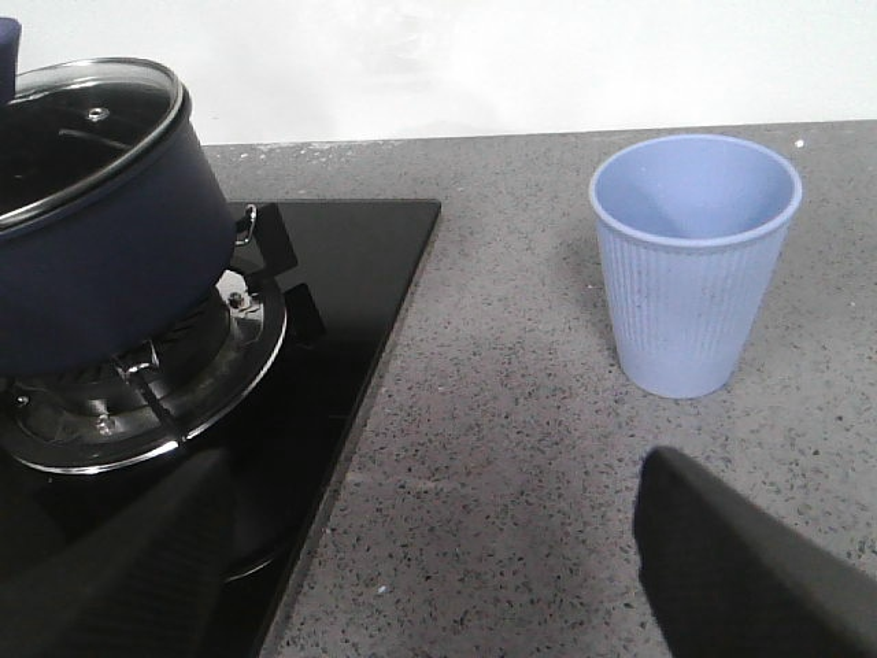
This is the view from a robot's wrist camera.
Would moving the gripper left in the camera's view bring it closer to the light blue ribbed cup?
No
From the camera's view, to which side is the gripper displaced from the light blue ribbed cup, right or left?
Left
